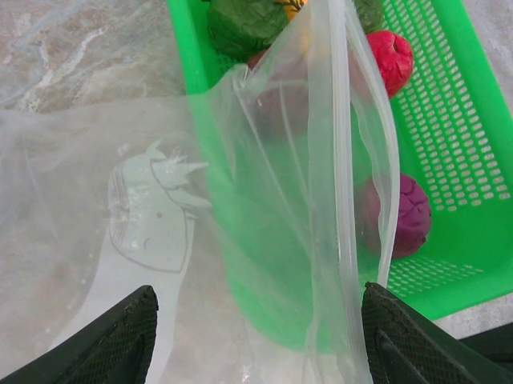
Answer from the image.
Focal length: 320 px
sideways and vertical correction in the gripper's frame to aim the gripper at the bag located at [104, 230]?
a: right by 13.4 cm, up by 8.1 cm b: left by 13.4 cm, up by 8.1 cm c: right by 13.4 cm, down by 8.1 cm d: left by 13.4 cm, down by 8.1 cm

d: left by 13.4 cm, down by 8.1 cm

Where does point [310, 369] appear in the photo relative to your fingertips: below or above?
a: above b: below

b: below

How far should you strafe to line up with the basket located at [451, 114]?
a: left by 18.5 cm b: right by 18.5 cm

b: right by 18.5 cm

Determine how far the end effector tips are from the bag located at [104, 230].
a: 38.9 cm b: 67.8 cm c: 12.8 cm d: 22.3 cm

d: 22.3 cm

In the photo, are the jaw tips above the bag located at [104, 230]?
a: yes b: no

b: no

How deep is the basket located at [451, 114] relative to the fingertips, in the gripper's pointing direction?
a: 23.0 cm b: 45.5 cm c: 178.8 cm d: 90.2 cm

a: 23.0 cm

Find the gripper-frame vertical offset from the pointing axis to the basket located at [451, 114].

up by 0.4 cm

